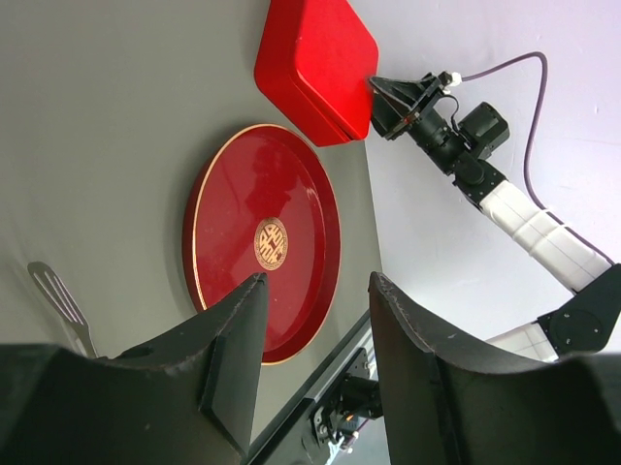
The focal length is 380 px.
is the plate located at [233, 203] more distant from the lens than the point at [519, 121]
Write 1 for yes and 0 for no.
0
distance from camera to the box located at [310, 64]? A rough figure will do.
around 48cm
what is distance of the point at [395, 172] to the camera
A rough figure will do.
around 81cm
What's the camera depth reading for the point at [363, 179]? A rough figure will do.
around 77cm
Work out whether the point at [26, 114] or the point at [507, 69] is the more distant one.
the point at [507, 69]
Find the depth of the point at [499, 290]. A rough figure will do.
around 77cm
